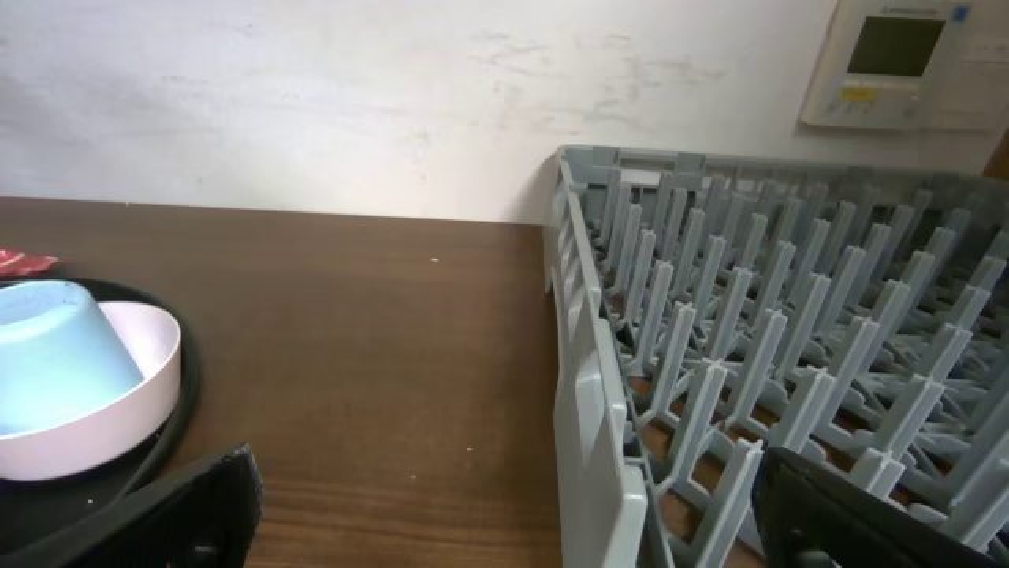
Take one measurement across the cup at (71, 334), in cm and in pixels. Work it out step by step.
Physical size ≈ 7.4 cm
Endpoints: (71, 283), (71, 420)
Size in the image = 420 - 283 = 137 px
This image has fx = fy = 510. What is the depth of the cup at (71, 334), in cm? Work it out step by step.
Depth = focal length · physical size / size in the image = 510 · 7.4 / 137 = 27.5 cm
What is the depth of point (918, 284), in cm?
39.6
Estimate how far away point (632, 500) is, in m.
0.148
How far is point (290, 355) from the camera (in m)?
0.386
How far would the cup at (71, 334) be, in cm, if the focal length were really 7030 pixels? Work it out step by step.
Depth = focal length · physical size / size in the image = 7030 · 7.4 / 137 = 379.7 cm
